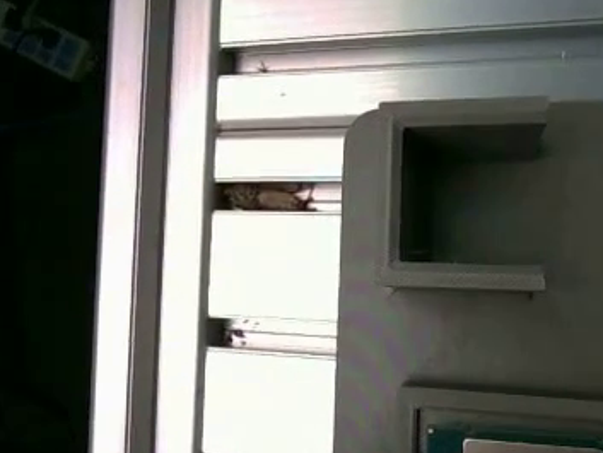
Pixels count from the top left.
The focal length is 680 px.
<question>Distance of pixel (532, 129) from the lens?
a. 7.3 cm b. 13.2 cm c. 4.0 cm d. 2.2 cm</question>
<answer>b</answer>
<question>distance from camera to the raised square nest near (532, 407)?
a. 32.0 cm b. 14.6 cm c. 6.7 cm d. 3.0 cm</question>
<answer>b</answer>
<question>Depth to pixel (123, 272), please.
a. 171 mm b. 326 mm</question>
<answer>a</answer>
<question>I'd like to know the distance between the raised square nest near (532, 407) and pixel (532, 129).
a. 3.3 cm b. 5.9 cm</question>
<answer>b</answer>
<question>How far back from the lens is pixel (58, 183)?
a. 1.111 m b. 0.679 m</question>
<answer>a</answer>
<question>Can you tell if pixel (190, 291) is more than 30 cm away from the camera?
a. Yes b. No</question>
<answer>b</answer>
